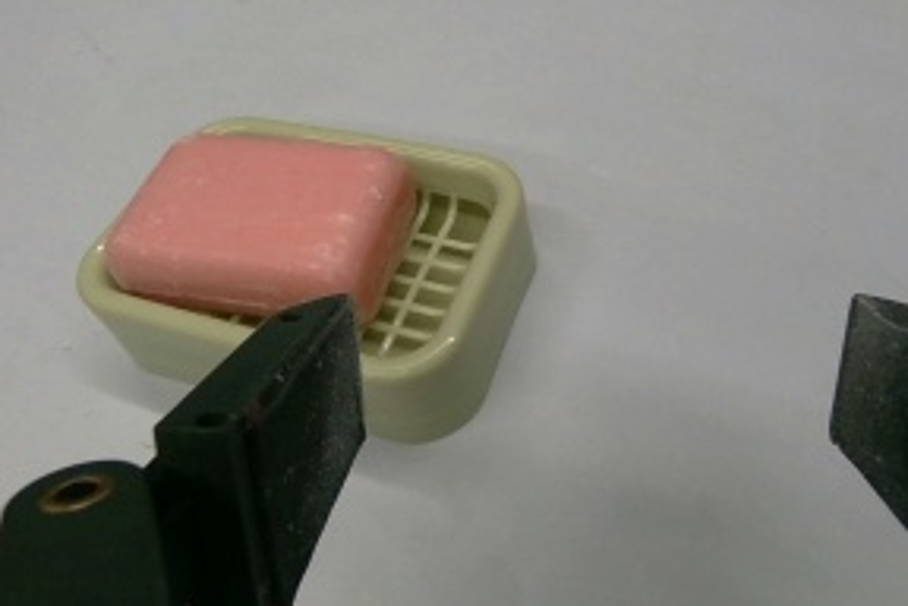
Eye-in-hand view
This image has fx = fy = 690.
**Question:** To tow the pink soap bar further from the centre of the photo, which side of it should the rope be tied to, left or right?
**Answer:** Left.

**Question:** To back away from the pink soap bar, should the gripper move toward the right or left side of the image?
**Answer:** Right.

